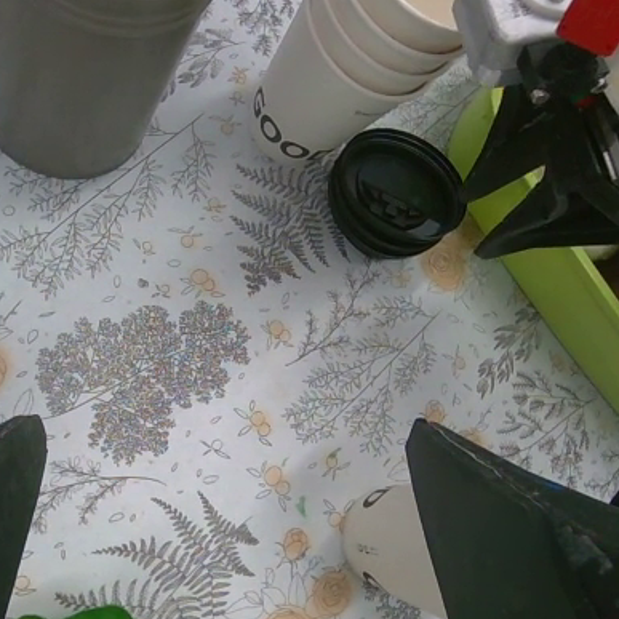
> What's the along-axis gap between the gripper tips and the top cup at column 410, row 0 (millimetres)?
232 millimeters
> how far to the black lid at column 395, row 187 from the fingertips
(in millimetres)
339 millimeters
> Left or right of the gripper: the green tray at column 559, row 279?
Right
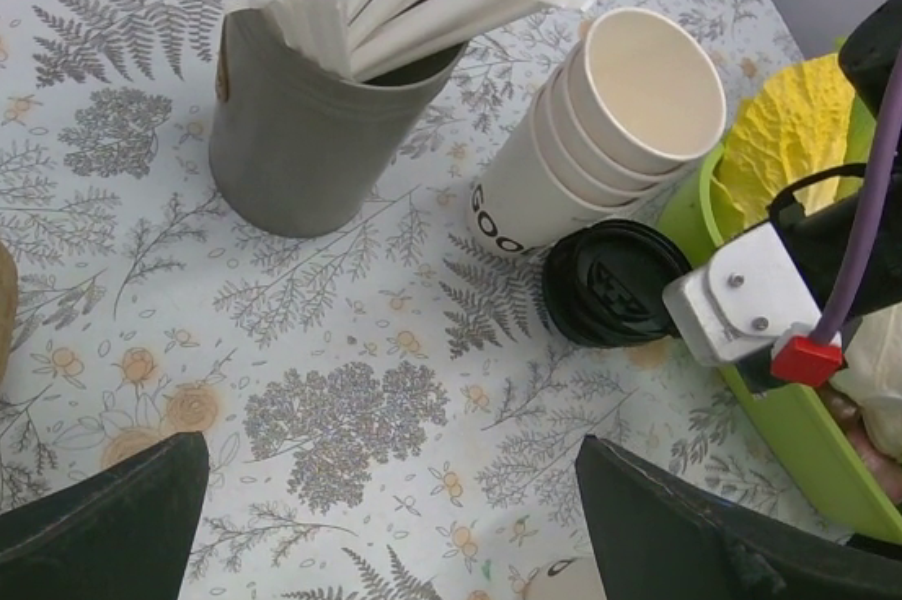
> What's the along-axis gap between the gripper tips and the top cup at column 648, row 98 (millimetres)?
257 millimeters
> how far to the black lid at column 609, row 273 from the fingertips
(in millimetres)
336 millimeters
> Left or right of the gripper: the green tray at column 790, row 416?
Right
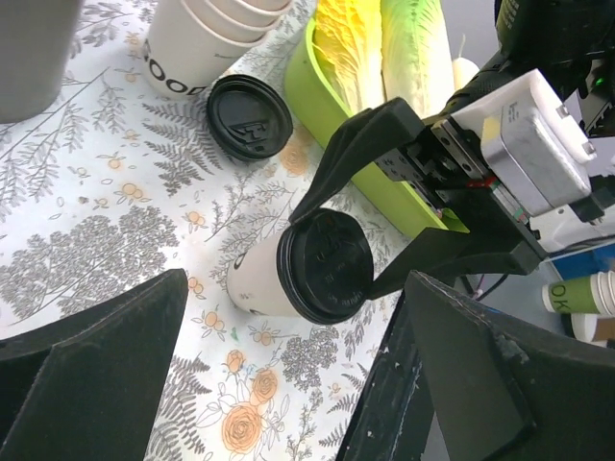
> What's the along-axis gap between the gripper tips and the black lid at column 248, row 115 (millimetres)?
266 millimeters
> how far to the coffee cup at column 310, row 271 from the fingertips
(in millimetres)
117 millimeters
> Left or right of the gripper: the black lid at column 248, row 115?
Left
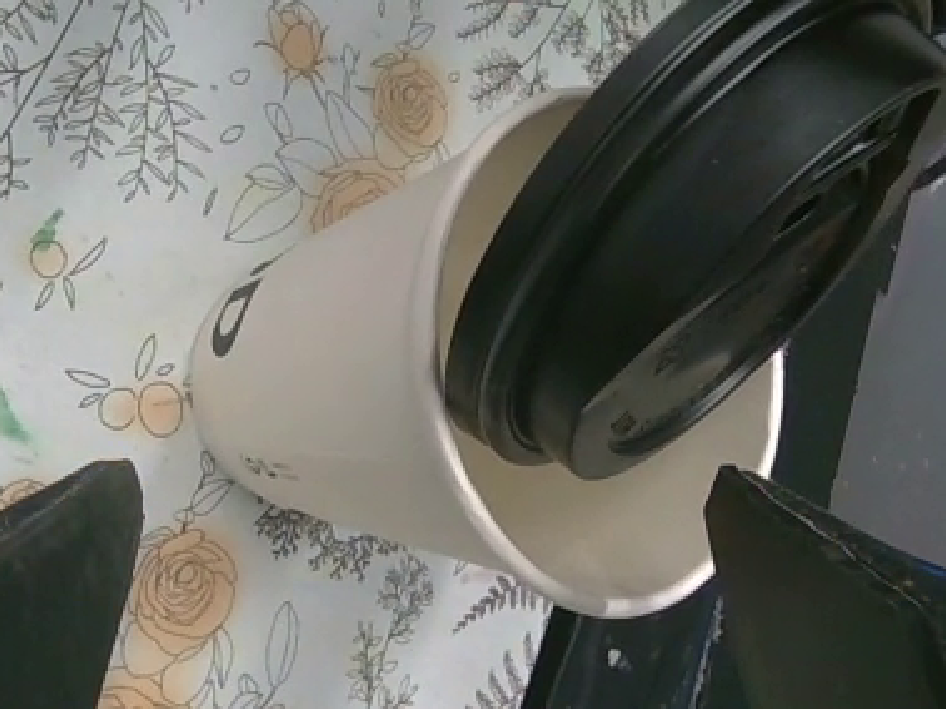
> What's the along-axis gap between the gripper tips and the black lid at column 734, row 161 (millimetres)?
13 millimeters
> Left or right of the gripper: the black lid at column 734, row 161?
Right
